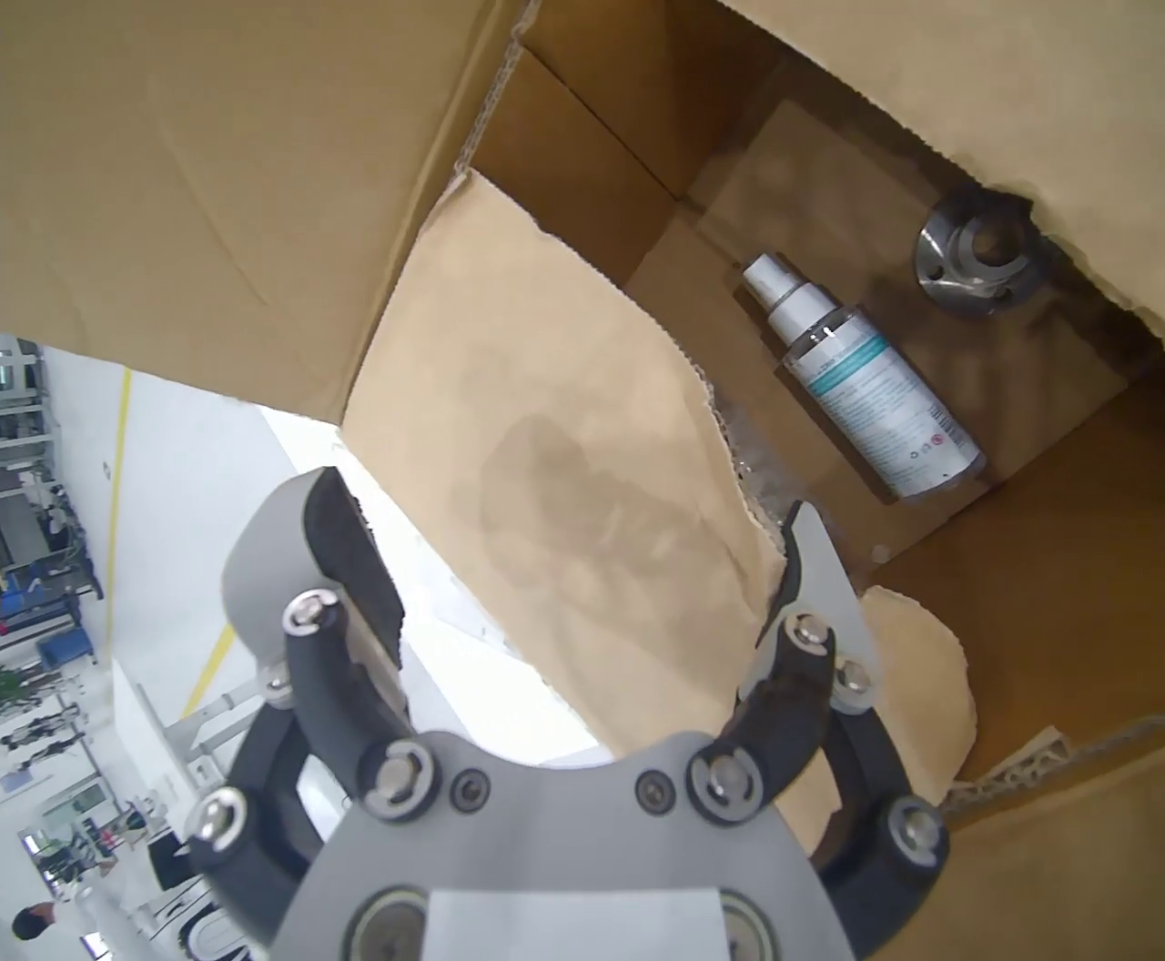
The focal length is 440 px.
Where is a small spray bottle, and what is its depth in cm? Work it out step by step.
Position in the image: (896, 421)
Endpoints: (755, 260), (949, 484)
Apparent span = √((949 − 755)² + (484 − 260)²) = 296 px
True span ≈ 14.0 cm
Distance = focal length × true span / apparent span = 440 × 14.0 / 296 = 20.8 cm
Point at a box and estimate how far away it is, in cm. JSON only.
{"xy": [220, 198], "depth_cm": 11.6}
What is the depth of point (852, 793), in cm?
7.0
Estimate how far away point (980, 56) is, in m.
0.085
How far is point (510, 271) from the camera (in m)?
0.125
